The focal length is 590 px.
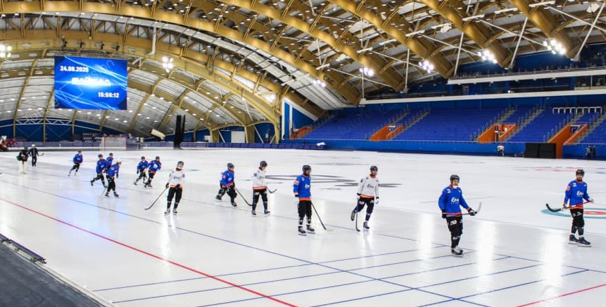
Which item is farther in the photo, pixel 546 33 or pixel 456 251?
pixel 546 33

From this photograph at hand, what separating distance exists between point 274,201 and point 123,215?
5259 mm

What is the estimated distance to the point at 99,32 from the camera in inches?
2486

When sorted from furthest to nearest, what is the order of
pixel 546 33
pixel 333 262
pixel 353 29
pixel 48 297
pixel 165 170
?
pixel 353 29 → pixel 546 33 → pixel 165 170 → pixel 333 262 → pixel 48 297

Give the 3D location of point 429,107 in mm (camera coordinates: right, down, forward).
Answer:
(15929, -5798, 74510)

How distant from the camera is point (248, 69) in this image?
78.5 metres

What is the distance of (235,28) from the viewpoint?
6415cm

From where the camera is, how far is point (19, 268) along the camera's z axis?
8810mm

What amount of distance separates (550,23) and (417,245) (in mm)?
46874

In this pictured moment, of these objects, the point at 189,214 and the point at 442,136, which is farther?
the point at 442,136

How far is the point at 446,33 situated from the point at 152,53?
106ft

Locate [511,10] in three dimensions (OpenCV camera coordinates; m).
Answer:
(18.23, -12.45, 51.82)

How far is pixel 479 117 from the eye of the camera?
216 ft

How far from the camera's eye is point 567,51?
56.5 meters

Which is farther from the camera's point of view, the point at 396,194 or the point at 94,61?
the point at 94,61

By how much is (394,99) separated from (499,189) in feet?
172

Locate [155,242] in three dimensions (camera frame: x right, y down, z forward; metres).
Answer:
(-3.00, 1.80, 12.04)

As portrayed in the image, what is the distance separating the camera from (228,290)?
8.25 meters

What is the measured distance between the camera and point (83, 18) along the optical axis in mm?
61562

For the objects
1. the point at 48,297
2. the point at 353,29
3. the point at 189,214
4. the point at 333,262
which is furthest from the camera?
the point at 353,29

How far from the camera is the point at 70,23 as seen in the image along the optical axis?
61.3 meters

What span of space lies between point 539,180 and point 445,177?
4219 millimetres

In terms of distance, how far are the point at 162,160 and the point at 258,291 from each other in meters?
39.7
